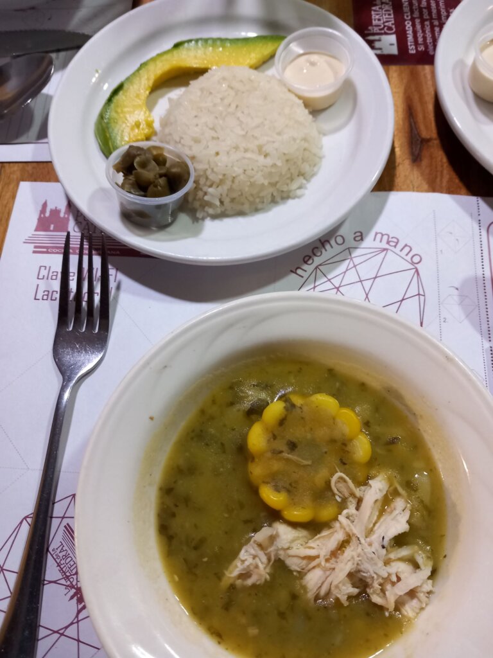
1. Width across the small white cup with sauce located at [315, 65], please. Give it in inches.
2.2 inches
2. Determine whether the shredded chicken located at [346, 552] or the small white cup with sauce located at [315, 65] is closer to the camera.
The shredded chicken
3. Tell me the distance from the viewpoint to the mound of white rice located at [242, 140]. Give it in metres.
0.429 metres
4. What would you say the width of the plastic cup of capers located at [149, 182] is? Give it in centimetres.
5.4 centimetres
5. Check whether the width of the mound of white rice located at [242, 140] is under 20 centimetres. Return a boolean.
True
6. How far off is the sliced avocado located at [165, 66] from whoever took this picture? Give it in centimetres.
46.0 centimetres
